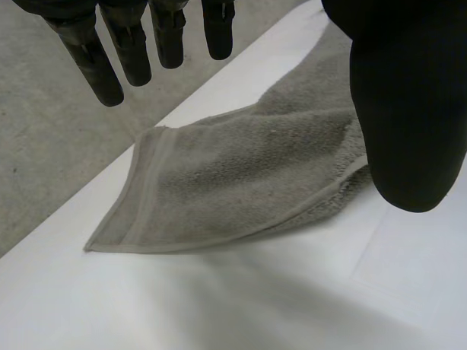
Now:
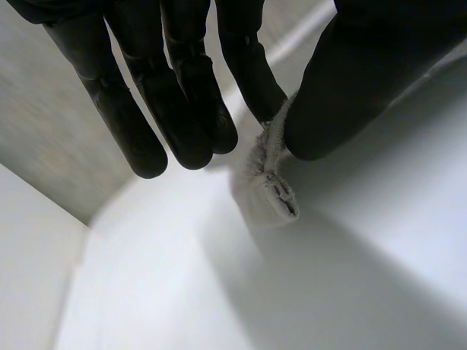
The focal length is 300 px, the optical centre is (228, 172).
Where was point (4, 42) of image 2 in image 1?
out of view
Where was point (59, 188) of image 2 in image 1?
out of view
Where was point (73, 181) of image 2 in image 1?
out of view
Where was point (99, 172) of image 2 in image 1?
out of view
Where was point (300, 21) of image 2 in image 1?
[158, 120]
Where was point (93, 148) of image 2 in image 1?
out of view
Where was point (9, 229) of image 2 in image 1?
out of view
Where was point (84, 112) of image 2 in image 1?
out of view
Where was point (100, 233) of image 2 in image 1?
out of view
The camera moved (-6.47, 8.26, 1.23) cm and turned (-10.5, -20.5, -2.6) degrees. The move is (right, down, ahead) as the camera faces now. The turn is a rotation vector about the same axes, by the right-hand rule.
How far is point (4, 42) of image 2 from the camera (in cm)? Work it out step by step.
In image 1: out of view, so can't triangulate
Depth by eye ≈ 48.3 cm
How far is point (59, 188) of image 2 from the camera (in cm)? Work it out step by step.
In image 1: out of view, so can't triangulate
Depth by eye ≈ 58.2 cm
